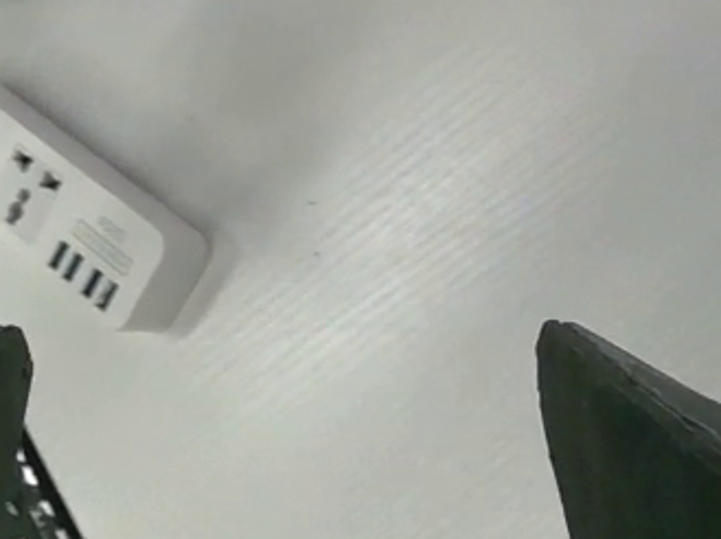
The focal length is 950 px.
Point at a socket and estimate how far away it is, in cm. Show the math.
Position in the image: (75, 218)
Edges: (18, 249), (88, 153)
Size in the image = √((88 − 18)² + (249 − 153)²) = 119 px
True size ≈ 5.1 cm
Depth = focal length × true size / size in the image = 950 × 5.1 / 119 = 40.7 cm
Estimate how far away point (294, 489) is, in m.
0.373
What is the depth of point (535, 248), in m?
0.344
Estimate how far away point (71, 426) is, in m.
0.424
